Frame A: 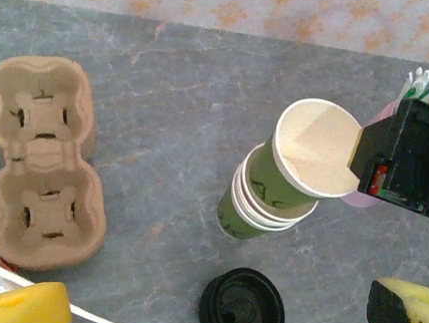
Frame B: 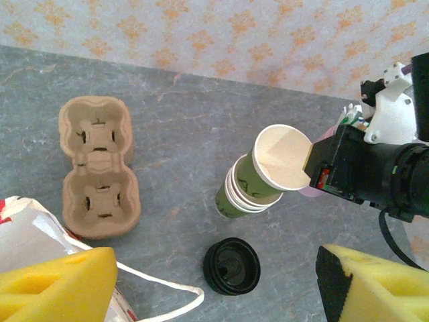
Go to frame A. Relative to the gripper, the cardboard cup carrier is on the left.
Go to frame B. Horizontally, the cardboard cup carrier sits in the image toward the left.
